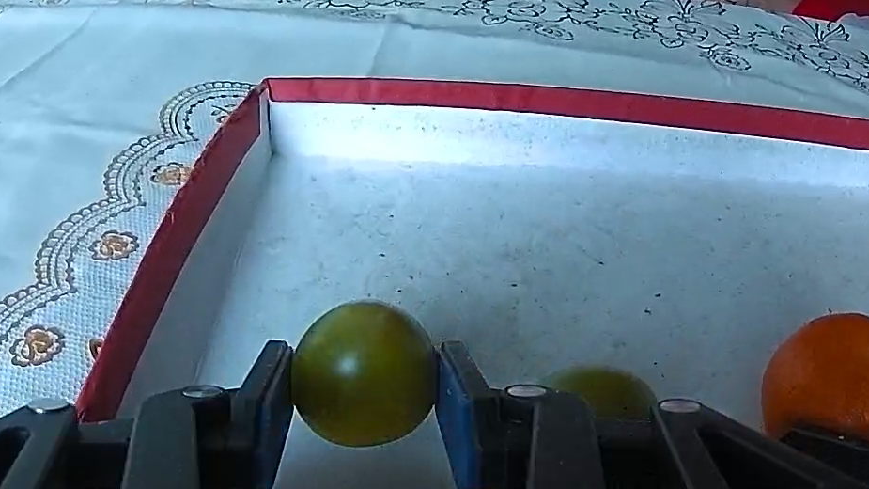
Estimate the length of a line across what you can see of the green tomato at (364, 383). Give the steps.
True size ≈ 3.1 cm
Opposite edges: (364, 301), (364, 447)
Size in the image = 447 − 301 = 146 px
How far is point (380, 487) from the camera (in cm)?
16.5
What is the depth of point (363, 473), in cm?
16.8
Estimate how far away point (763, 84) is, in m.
0.38
